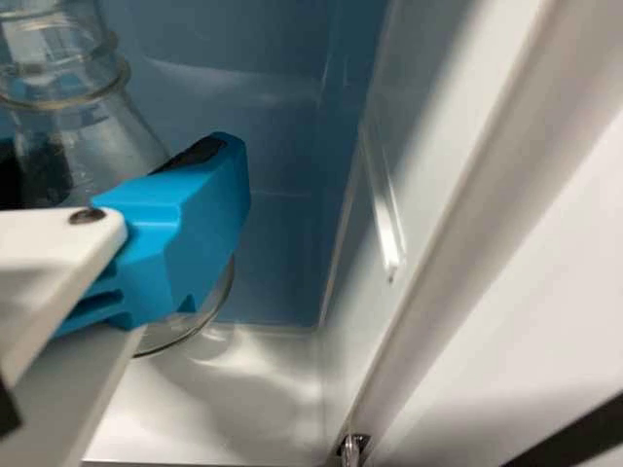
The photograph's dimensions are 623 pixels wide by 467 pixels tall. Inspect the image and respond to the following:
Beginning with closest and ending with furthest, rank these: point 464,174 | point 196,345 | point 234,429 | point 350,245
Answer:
point 464,174
point 350,245
point 234,429
point 196,345

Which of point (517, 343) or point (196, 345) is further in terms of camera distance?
point (196, 345)

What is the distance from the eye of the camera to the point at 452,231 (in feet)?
0.311

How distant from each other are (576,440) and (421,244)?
0.159ft

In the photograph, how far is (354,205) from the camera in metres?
0.183

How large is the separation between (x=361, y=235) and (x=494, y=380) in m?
0.077

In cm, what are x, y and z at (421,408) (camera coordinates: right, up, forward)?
(3.7, -5.6, 13.8)

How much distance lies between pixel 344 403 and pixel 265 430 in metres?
0.073

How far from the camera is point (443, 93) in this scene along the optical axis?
0.092 metres

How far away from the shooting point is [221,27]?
0.266 metres

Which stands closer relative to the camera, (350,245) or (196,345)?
(350,245)

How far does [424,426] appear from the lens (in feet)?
0.454

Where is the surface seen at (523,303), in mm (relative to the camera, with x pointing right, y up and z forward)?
(44, -14, 88)

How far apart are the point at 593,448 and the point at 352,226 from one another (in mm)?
120

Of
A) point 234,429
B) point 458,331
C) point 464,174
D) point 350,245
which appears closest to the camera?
point 464,174

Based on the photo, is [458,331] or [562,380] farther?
[458,331]

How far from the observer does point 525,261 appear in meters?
0.085

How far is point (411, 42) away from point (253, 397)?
0.676 feet

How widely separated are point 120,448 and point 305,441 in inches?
3.83

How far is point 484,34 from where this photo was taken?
0.076 m

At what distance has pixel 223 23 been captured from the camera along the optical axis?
0.868ft

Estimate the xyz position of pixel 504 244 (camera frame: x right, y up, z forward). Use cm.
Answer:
(4.1, -0.2, 8.9)

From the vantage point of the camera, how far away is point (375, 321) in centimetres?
14.0
